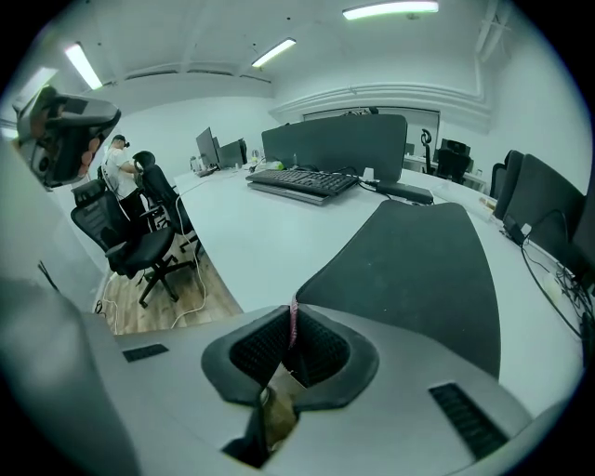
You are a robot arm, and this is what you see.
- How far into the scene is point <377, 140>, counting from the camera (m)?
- around 0.397 m
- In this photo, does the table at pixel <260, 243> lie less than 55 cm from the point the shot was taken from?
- yes
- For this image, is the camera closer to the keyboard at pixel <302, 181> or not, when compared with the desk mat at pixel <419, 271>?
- no
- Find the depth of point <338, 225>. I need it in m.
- around 0.267 m
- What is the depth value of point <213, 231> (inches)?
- around 11.5 in
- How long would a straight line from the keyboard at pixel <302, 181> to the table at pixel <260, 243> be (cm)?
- around 24.0 cm
